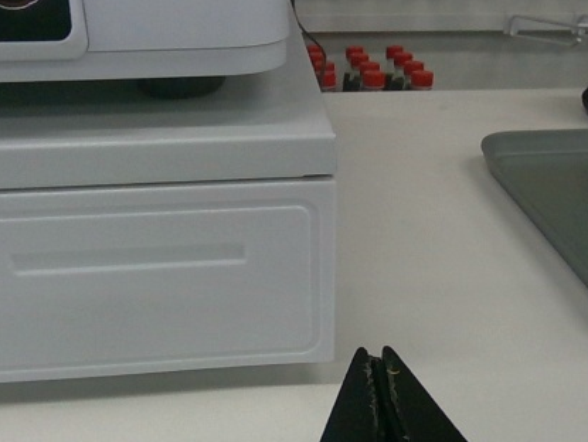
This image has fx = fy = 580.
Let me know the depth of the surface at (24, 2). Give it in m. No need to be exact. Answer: 0.17
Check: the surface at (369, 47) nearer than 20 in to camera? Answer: No
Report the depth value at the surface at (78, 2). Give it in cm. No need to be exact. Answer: 17
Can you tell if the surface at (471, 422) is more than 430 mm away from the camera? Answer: No
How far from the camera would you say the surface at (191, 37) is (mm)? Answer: 179
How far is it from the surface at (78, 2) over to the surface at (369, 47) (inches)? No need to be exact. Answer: 39
